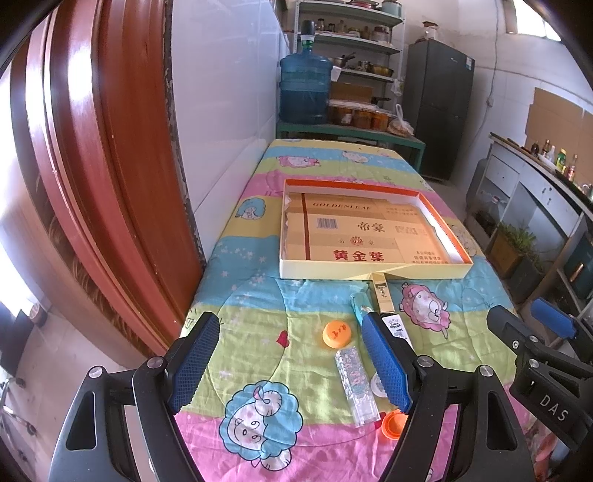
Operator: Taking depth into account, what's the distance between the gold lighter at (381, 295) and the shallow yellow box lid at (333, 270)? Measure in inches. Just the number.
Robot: 2.6
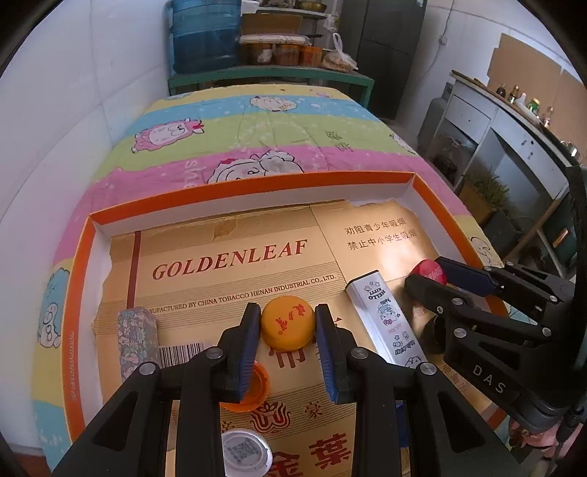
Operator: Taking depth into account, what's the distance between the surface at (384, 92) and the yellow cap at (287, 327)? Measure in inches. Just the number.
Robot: 86.4
